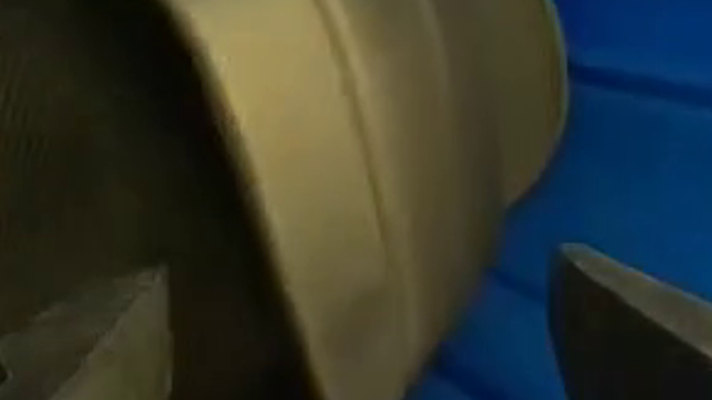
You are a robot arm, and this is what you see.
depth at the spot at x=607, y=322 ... 9.4cm.
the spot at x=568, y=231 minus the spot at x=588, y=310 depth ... 9.1cm.
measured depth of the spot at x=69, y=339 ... 7.7cm.
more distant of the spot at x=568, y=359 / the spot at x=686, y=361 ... The spot at x=568, y=359.
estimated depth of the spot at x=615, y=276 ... 9.7cm.
